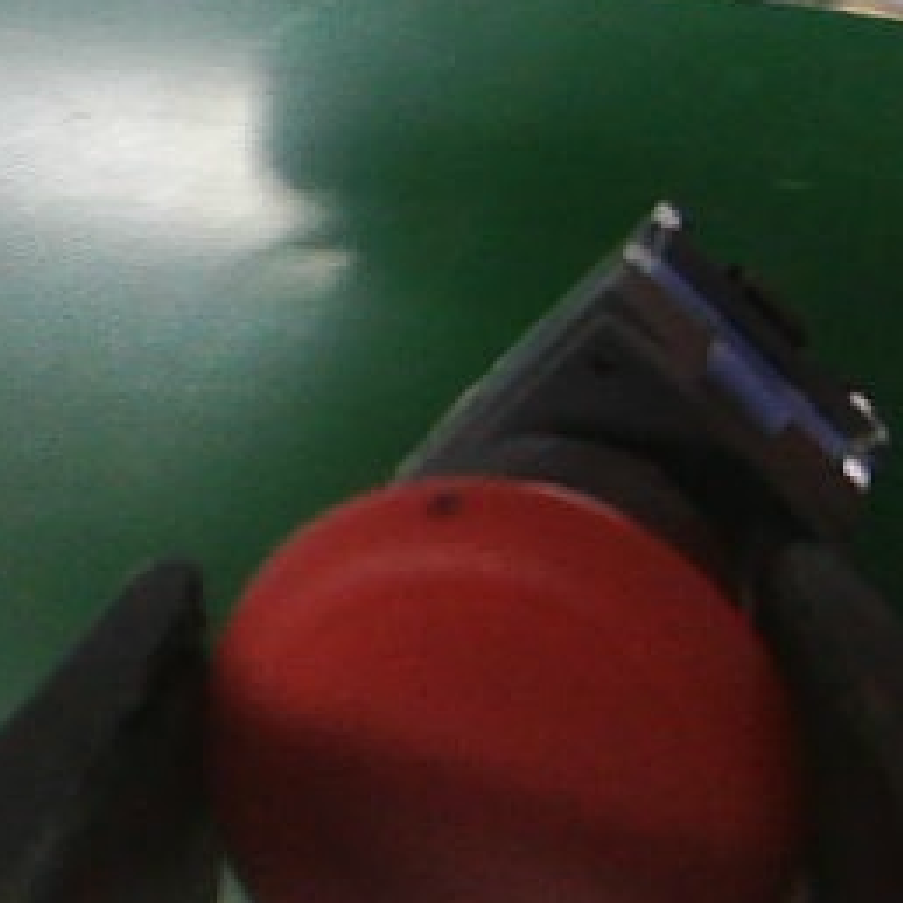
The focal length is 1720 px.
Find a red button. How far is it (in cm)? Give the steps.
Location: (509, 768)
Endpoints: (215, 768), (796, 768)
Size in the image = 796 - 215 = 581 px
True size ~ 3.3 cm
Depth = focal length * true size / size in the image = 1720 * 3.3 / 581 = 9.8 cm
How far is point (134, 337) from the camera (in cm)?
25.4
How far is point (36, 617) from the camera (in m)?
0.254
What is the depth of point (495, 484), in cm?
10.1
